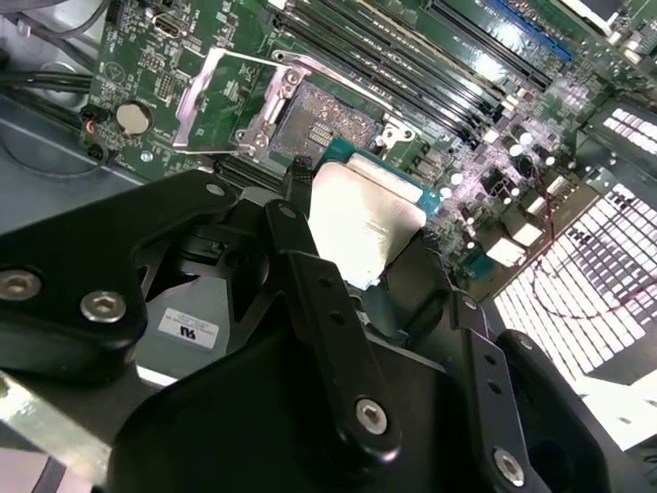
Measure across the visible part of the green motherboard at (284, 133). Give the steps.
Actual size ≈ 31.6 cm
Edge pixels: (98, 133), (575, 133)
Size in pixels = 575 − 98 = 477 px
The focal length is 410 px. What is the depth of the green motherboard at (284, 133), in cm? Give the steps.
Distance = focal length × actual size / size in pixels = 410 × 31.6 / 477 = 27.2 cm
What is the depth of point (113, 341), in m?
0.058
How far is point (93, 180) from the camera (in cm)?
26.4
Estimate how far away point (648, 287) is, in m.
0.203
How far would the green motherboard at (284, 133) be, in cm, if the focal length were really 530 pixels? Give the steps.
Distance = focal length × actual size / size in pixels = 530 × 31.6 / 477 = 35.1 cm
